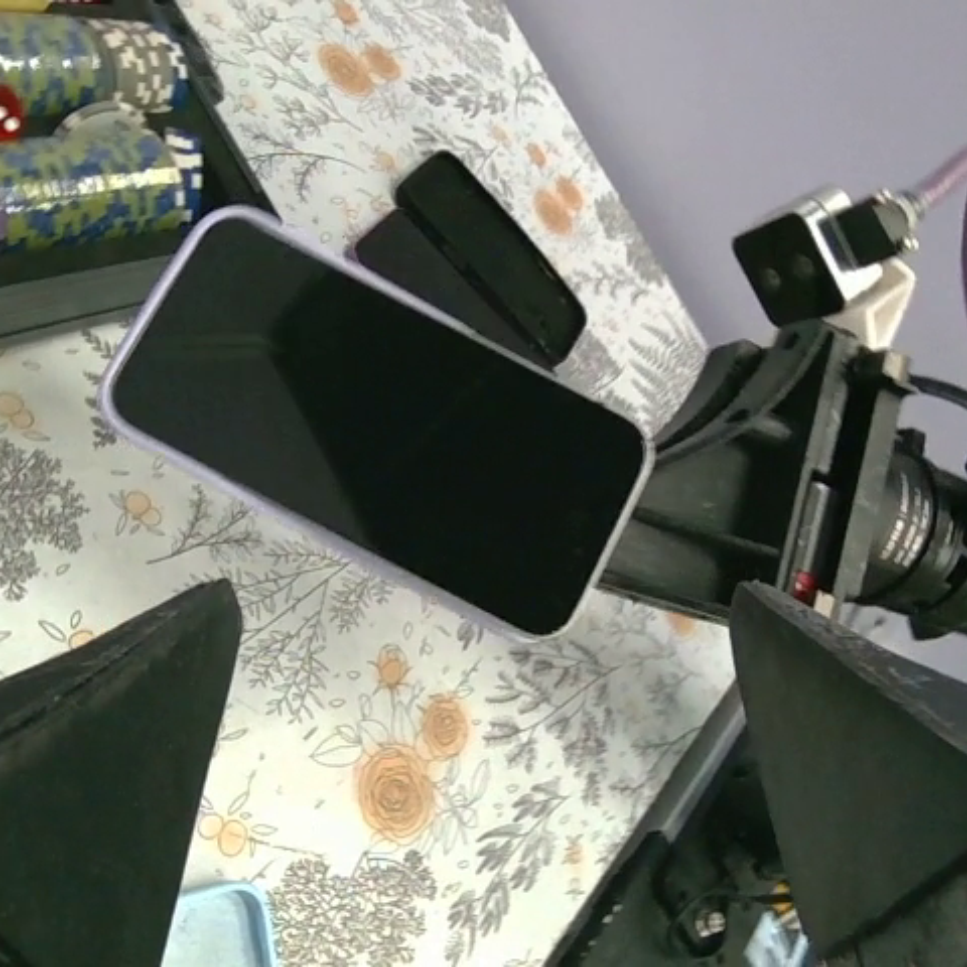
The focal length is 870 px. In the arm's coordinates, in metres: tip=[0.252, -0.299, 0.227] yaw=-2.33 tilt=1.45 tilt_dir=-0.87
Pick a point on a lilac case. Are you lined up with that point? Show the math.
Lilac case: pixel (240, 212)
Going straight down, the gripper lands at: (49, 796)
Gap right in the picture ≈ -0.030 m, after correcting for the viewing angle (in raw pixels, the point is right of the landing spot)
Gap up in the picture ≈ 0.136 m
Picture right, in the arm's axes = (cos(yaw), sin(yaw)) = (cos(-2.33), sin(-2.33)) = (-0.688, -0.725)
Picture up, in the arm's axes = (-sin(yaw), cos(yaw)) = (0.725, -0.688)
Move = gap right * picture right + gap up * picture up = -0.030 * (-0.688, -0.725) + 0.136 * (0.725, -0.688) = (0.119, -0.072) m
Goal = tip + move = (0.252, -0.299) + (0.119, -0.072) = (0.371, -0.371) m
Length of the move = sqrt(0.119^2 + (-0.072)^2) = 0.139 m
Lined up (within 0.02 m)? 0.139 >= 0.02, so no
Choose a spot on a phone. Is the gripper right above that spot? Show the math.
Phone: pixel (295, 381)
Going straight down, the gripper lands at: (49, 796)
Gap right in the picture ≈ -0.003 m
Gap up in the picture ≈ 0.091 m
Picture right, in the arm's axes = (cos(yaw), sin(yaw)) = (cos(-2.33), sin(-2.33)) = (-0.688, -0.725)
Picture up, in the arm's axes = (-sin(yaw), cos(yaw)) = (0.725, -0.688)
Move = gap right * picture right + gap up * picture up = -0.003 * (-0.688, -0.725) + 0.091 * (0.725, -0.688) = (0.068, -0.060) m
Goal = tip + move = (0.252, -0.299) + (0.068, -0.060) = (0.320, -0.359) m
Length of the move = sqrt(0.068^2 + (-0.060)^2) = 0.091 m
Lined up (within 0.02 m)? 0.091 >= 0.02, so no
